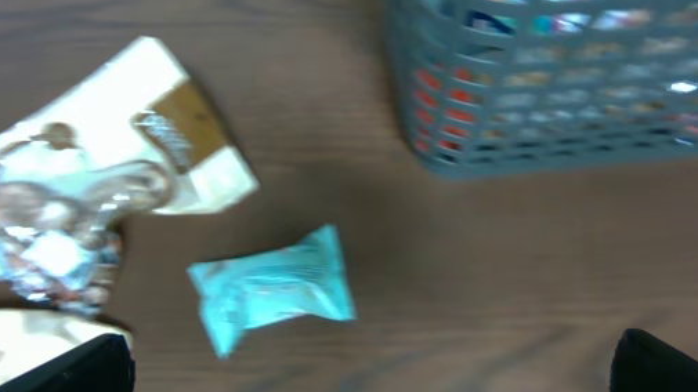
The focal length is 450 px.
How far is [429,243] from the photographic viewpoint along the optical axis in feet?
1.314

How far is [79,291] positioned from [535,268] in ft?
1.275

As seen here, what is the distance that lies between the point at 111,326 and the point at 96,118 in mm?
175

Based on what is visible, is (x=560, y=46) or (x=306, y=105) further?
(x=306, y=105)

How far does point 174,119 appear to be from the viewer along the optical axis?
0.393m

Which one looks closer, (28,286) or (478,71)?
(478,71)

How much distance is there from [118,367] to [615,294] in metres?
0.399

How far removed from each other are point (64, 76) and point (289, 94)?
0.254 meters

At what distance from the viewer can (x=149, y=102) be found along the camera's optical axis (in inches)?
15.25

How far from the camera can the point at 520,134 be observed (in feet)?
1.180

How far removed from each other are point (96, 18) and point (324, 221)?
385 mm

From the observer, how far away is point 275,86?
0.481m

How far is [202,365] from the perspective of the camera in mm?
355

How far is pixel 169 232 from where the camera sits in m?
0.406

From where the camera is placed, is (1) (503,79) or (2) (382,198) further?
(2) (382,198)

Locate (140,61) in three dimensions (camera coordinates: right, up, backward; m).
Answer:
(-0.175, 0.113, -0.373)

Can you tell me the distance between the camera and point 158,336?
1.196 ft

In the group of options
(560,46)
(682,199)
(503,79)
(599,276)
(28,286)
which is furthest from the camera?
(682,199)

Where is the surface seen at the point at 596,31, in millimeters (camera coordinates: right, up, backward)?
(137, 91, -249)

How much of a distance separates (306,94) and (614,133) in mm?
293

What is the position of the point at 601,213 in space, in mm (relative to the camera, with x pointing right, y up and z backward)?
(233, -16, -414)

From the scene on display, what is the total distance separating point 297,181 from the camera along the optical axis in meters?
0.429

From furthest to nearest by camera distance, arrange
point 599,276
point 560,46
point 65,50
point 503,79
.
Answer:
point 65,50
point 599,276
point 503,79
point 560,46
